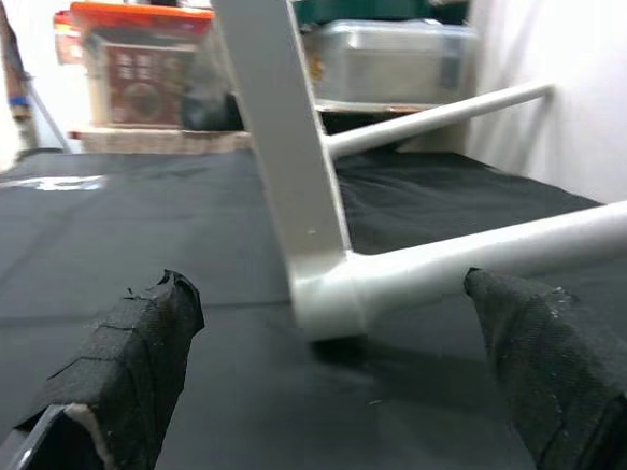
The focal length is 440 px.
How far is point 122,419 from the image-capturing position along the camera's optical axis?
0.07 metres

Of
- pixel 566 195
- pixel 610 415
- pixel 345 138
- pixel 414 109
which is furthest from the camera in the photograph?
pixel 414 109

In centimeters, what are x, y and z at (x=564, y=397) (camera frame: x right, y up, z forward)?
(4.0, -2.6, 7.1)

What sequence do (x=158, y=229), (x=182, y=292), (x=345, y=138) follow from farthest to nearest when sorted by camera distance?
(x=345, y=138), (x=158, y=229), (x=182, y=292)

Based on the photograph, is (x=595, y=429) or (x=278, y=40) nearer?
(x=595, y=429)

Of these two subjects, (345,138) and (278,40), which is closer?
(278,40)

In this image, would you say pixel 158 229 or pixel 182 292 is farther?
pixel 158 229

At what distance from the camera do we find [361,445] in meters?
0.21

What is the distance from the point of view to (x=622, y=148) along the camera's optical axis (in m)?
0.61

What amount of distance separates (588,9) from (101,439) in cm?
81.1

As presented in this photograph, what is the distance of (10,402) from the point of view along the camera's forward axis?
0.23 meters

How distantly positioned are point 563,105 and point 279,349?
2.140ft

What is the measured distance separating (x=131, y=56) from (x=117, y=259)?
2.782 feet

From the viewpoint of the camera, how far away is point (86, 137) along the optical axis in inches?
41.99

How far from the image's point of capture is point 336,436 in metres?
0.21

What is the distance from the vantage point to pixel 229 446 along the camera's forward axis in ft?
0.67

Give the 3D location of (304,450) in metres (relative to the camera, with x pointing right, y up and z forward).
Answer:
(-0.004, -0.099, 0.202)

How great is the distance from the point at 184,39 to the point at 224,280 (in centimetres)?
91.0

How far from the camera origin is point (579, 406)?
0.222 ft

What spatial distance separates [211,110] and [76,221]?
0.72 m

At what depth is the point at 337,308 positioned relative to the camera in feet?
0.81

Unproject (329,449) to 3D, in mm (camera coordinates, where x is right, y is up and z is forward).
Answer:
(8, -99, 203)

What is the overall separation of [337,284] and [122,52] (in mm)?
1038
